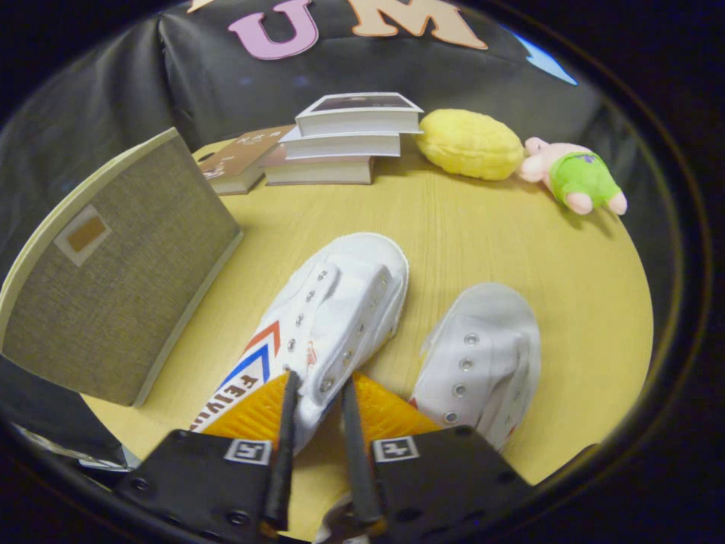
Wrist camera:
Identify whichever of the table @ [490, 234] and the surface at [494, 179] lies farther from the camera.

the surface at [494, 179]

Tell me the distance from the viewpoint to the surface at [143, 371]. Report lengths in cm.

15.0 cm

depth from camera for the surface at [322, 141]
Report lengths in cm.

28.6 cm

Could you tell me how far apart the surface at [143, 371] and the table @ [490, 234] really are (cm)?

40.6 cm

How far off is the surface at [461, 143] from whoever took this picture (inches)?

10.5 in

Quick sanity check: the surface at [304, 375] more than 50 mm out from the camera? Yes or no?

yes

